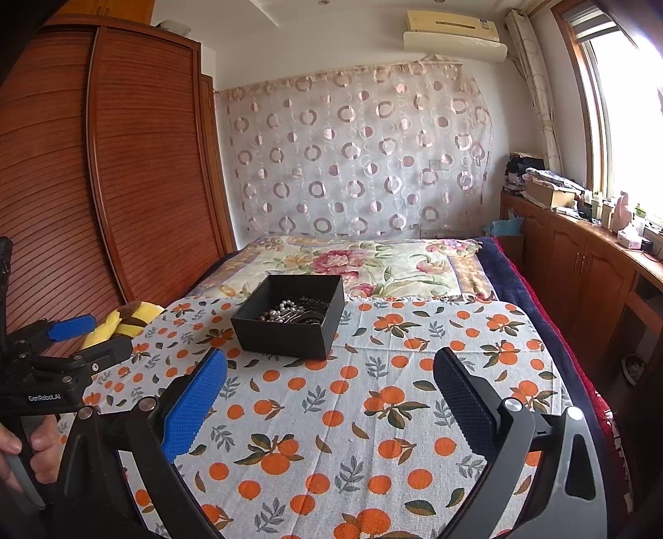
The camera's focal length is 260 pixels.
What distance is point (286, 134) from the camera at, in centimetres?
191 cm
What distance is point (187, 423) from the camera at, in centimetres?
7 cm
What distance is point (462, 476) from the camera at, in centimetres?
15 cm
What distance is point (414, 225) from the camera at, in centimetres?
207 cm
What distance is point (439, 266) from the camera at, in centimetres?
108 cm
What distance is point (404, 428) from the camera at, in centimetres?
21 cm
